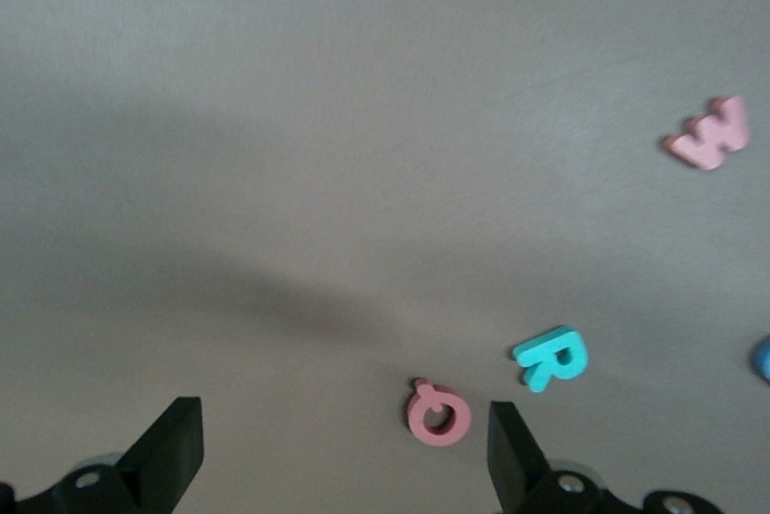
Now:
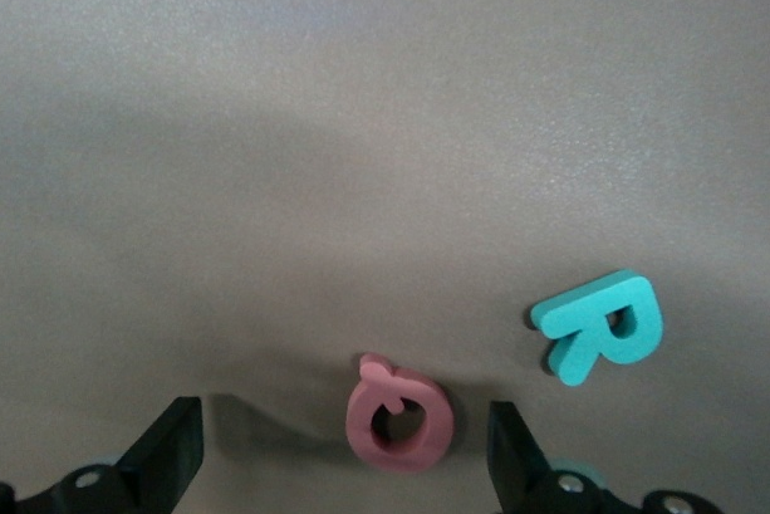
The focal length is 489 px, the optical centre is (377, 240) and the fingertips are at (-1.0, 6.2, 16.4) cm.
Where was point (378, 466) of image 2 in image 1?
[428, 443]
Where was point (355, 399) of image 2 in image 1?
[413, 404]
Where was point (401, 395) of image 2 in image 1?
[440, 401]
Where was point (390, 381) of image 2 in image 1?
[434, 394]
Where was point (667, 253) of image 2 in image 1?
[589, 316]
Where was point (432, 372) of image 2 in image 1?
[457, 387]
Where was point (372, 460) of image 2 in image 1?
[424, 439]
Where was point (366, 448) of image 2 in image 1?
[421, 432]
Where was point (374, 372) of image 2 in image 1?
[425, 389]
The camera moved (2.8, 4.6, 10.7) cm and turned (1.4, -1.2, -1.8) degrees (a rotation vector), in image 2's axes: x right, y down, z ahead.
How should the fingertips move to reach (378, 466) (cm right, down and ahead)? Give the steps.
In image 1: (428, 443)
Lens distortion: small
With the camera's turn undone = (428, 443) rotated by (-1.4, 1.2, 1.8) degrees = (432, 459)
Parallax in x = 432 - 378 = 54 px
Pixels from centre = 432 - 377 = 55 px
Depth = (focal length * move right - pixels from centre * move ahead) / parallax = (489 * 2.8 - 55 * 10.7) / 54 = (1369.2 - 588.5) / 54 = 780.7 / 54 = 14.5 cm
Right of the camera = (x - centre x) * depth / focal length = (378 - 377) * 14.5 / 489 = 0.0 cm
Down from the camera = (y - centre y) * depth / focal length = (466 - 240) * 14.5 / 489 = 6.7 cm
From the fingertips = (right, down, depth) - fingertips = (0.0, 6.7, 14.5) - (-1.0, 6.2, 16.4) = (1.0, 0.5, -1.9) cm
Between the fingers? yes
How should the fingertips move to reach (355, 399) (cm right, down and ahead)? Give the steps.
In image 1: (413, 404)
Lens distortion: small
With the camera's turn undone = (413, 404) rotated by (-1.4, 1.2, 1.8) degrees = (418, 419)
Parallax in x = 418 - 355 = 63 px
Pixels from centre = 418 - 377 = 41 px
Depth = (focal length * move right - pixels from centre * move ahead) / parallax = (489 * 2.8 - 41 * 10.7) / 63 = (1369.2 - 438.7) / 63 = 930.5 / 63 = 14.8 cm
Right of the camera = (x - centre x) * depth / focal length = (355 - 377) * 14.8 / 489 = -0.7 cm
Down from the camera = (y - centre y) * depth / focal length = (399 - 240) * 14.8 / 489 = 4.8 cm
From the fingertips = (right, down, depth) - fingertips = (-0.7, 4.8, 14.8) - (-1.0, 6.2, 16.4) = (0.3, -1.4, -1.6) cm
Between the fingers? maybe
